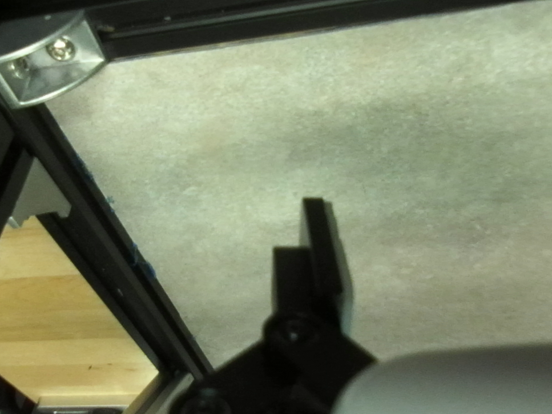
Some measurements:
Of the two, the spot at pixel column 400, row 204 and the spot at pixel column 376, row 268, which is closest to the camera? The spot at pixel column 400, row 204
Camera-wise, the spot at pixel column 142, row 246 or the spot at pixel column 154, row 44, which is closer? The spot at pixel column 154, row 44
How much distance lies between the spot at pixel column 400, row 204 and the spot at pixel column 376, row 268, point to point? 0.048 m
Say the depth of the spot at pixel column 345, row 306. 0.114 m
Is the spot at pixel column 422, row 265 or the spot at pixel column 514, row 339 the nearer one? The spot at pixel column 422, row 265
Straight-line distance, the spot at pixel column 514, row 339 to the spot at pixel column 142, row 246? 0.205 m
